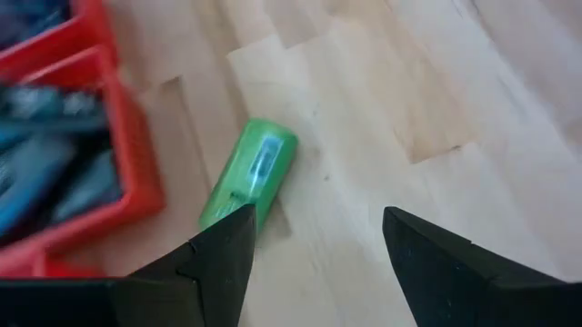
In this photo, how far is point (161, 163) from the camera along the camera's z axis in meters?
0.220

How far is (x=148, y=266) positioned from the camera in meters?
0.063

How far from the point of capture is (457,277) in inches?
2.60

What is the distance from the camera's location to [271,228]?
19.4cm

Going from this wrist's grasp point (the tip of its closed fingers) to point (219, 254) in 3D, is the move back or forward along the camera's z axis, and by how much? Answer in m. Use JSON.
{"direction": "back", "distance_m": 0.041}

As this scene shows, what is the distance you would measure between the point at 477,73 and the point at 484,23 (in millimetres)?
42

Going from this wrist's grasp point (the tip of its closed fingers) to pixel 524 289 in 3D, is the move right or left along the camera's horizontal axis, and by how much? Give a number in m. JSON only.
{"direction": "right", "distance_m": 0.030}

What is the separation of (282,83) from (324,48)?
4.2cm

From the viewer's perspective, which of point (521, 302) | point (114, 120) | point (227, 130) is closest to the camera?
point (521, 302)

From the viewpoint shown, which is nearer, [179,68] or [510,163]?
[510,163]

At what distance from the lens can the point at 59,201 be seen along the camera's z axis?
6.90 inches

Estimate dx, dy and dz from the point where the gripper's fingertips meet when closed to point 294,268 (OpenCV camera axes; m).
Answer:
(-0.010, 0.045, 0.075)

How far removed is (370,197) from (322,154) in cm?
4.3

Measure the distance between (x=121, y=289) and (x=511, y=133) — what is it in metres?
0.222

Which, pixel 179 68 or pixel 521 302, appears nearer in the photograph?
pixel 521 302

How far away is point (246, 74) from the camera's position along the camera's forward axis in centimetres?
23.1

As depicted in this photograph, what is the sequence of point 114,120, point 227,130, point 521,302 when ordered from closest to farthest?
point 521,302 < point 114,120 < point 227,130

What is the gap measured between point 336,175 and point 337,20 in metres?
0.126

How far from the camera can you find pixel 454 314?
6.8 centimetres

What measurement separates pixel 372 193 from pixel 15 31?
33.1 centimetres

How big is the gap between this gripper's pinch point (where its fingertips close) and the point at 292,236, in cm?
8.6

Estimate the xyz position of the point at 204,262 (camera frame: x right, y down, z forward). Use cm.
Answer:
(-2.0, 2.1, 6.4)

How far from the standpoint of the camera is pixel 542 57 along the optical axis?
19.6 cm

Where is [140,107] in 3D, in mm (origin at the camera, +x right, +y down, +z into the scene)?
(-121, -46, 232)

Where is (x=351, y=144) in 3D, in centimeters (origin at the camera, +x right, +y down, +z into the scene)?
(4.0, -1.4, 20.1)

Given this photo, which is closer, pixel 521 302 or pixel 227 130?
pixel 521 302

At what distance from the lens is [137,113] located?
0.704ft
